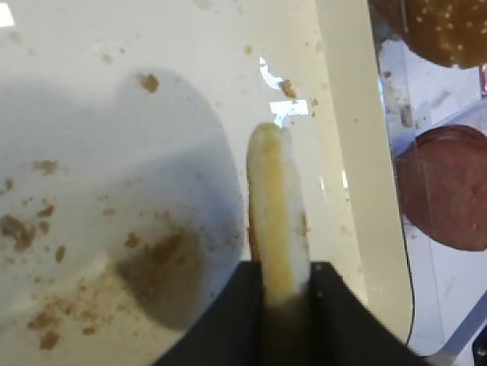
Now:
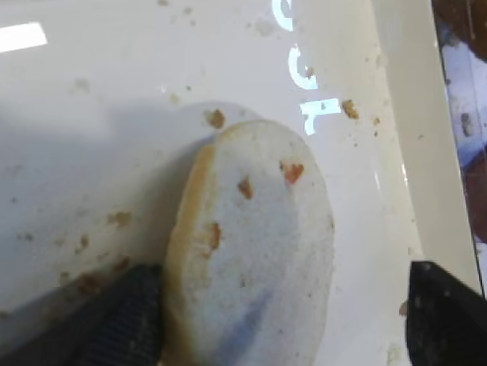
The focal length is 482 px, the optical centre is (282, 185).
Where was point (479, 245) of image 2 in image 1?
[408, 229]
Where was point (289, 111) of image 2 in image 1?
[228, 85]
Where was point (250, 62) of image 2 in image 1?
[187, 34]
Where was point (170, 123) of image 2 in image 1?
[103, 82]
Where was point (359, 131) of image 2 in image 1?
[296, 110]
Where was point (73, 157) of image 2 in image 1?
[2, 105]
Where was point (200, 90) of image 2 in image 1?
[135, 54]
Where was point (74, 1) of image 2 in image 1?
out of view
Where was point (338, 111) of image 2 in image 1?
[276, 89]
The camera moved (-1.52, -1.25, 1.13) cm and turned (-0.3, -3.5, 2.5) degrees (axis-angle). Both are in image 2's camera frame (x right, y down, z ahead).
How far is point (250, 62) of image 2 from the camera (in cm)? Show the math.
Same point in image 1: (187, 34)
Lens distortion: small
Without the rotation = (187, 34) rotated by (0.3, 3.5, -2.5) degrees = (211, 36)
Parallax in x = 211 − 250 = -39 px
Pixels from centre = 211 − 282 = -71 px
Depth = (focal length × move right − pixels from centre × move ahead) ÷ parallax = (482 × (-1.52) − (-71) × 1.13) ÷ (-39) = (-732.64 − (-80.23)) ÷ (-39) = -652.41 ÷ (-39) = 16.7 cm
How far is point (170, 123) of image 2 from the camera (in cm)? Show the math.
Same point in image 1: (103, 82)
Lens distortion: small
Without the rotation = (103, 82) rotated by (0.3, 3.5, -2.5) degrees = (131, 89)
Parallax in x = 131 − 170 = -39 px
Pixels from centre = 131 − 282 = -151 px
Depth = (focal length × move right − pixels from centre × move ahead) ÷ parallax = (482 × (-1.52) − (-151) × 1.13) ÷ (-39) = (-732.64 − (-170.63)) ÷ (-39) = -562.01 ÷ (-39) = 14.4 cm
